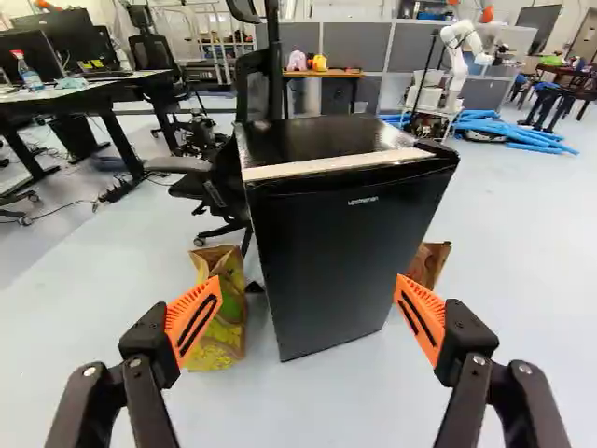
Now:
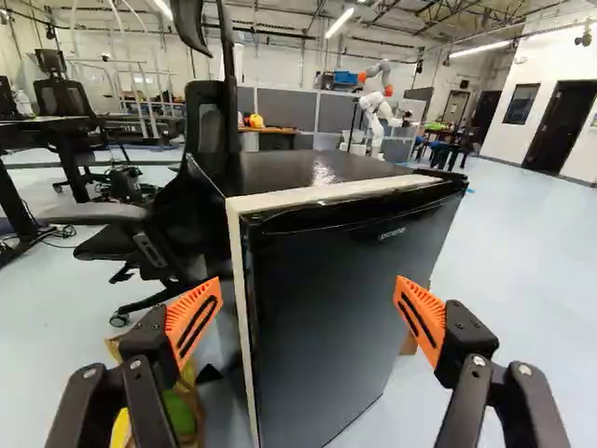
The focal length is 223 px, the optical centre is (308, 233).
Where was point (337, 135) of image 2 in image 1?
[409, 76]
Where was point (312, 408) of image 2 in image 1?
[310, 316]
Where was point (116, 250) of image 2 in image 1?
[194, 192]
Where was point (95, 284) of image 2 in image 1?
[184, 214]
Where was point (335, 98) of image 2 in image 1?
[413, 28]
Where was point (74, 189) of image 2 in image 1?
[166, 135]
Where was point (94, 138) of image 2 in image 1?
[178, 89]
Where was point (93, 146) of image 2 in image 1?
[178, 96]
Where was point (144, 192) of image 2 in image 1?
[217, 141]
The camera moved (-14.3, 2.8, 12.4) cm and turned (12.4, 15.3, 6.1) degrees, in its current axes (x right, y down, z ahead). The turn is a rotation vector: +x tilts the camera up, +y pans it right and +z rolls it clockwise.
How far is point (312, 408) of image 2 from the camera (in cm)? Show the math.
Same point in image 1: (310, 316)
Lens distortion: small
Without the rotation = (310, 316) rotated by (-12.4, -15.3, -6.1) degrees = (259, 383)
Parallax in x = 259 − 312 = -53 px
Pixels from centre = 259 − 308 = -49 px
Depth = (focal length × move right − pixels from centre × move ahead) / parallax = (223 × (-14.3) − (-49) × 12.4) / (-53) = (-3188.9 − (-607.6)) / (-53) = -2581.3 / (-53) = 48.7 cm
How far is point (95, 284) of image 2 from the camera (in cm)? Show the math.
Same point in image 1: (184, 214)
Lens distortion: small
Without the rotation = (184, 214) rotated by (-12.4, -15.3, -6.1) degrees = (88, 284)
Parallax in x = 88 − 95 = -7 px, too small to triangulate
Estimated depth ≈ 122.5 cm
